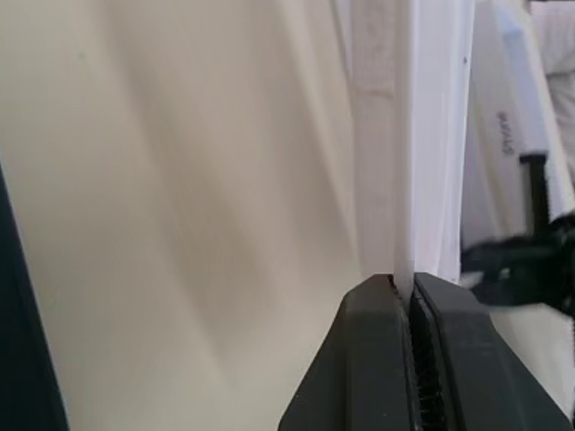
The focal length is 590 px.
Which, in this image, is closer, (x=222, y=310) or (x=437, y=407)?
(x=437, y=407)

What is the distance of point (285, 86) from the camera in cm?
19.6

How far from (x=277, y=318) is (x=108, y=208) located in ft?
0.194

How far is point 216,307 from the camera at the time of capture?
0.485 feet

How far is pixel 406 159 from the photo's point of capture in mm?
85

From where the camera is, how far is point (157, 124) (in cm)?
14.6

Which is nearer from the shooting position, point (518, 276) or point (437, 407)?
point (437, 407)

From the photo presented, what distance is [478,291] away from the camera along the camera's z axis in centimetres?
30.0

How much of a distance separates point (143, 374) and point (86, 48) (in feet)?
0.236

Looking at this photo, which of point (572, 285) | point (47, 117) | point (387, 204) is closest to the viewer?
point (387, 204)

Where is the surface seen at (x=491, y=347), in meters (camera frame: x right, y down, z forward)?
(0.025, 0.016, 0.069)

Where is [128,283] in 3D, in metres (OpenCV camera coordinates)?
(-0.034, 0.015, 0.129)

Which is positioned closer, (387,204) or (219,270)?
(387,204)

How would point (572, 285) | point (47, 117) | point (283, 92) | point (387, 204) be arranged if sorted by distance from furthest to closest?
point (572, 285) > point (283, 92) > point (47, 117) > point (387, 204)

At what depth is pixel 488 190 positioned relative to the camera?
1.186 ft

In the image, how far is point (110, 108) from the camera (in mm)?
136

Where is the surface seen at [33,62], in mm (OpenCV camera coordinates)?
(-50, -31, 123)

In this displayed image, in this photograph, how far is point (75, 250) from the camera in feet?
0.395

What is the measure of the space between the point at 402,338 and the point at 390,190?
0.024m

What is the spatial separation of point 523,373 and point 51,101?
0.341 feet

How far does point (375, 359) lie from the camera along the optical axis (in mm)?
68

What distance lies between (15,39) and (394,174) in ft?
0.269

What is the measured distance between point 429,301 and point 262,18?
139 millimetres
